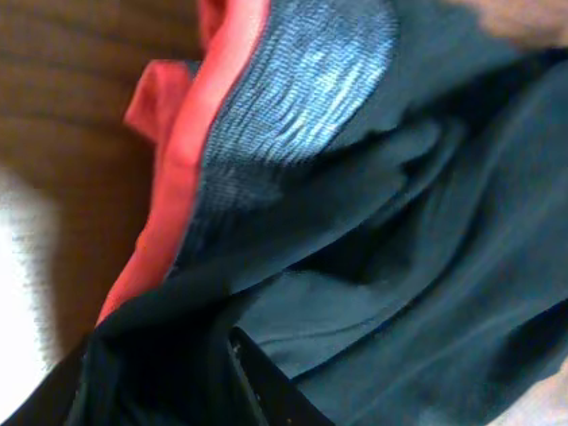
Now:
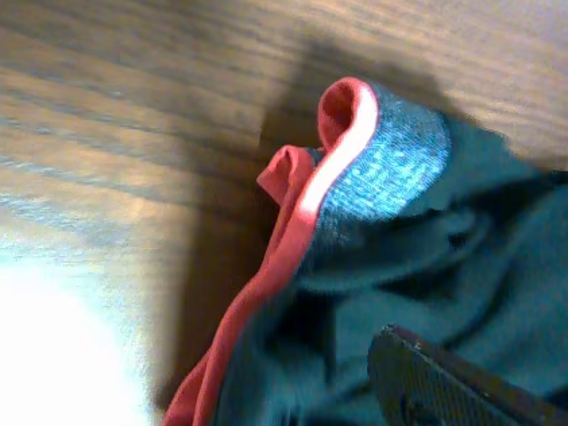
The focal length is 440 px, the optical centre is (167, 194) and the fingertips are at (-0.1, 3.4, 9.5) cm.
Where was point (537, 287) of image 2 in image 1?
[524, 205]
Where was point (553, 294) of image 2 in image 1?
[542, 211]
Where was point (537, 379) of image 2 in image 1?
[519, 311]
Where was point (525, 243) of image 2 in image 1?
[509, 150]
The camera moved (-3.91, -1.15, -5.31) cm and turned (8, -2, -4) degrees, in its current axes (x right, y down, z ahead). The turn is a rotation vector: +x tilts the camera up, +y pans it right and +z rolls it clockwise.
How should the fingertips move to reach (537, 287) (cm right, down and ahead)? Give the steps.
Match in image 1: (524, 205)
Lens distortion: small, but the parallax is too slight for a reliable depth
Depth by eye ≈ 21.7 cm
Right of the camera ≈ 18.5 cm
Down from the camera ≈ 4.7 cm
From the fingertips = (right, down, depth) - fingertips = (18.5, 4.7, 21.7) - (-0.1, 3.4, 9.5) = (18.6, 1.3, 12.2) cm
Between the fingers? no
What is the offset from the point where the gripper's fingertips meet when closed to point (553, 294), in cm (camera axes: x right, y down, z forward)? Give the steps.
Match in image 1: (542, 211)
Lens distortion: small, but the parallax is too slight for a reliable depth
Depth by eye ≈ 22.3 cm
Right of the camera ≈ 19.9 cm
Down from the camera ≈ 5.2 cm
From the fingertips = (right, down, depth) - fingertips = (19.9, 5.2, 22.3) - (-0.1, 3.4, 9.5) = (20.0, 1.8, 12.8) cm
Between the fingers? no
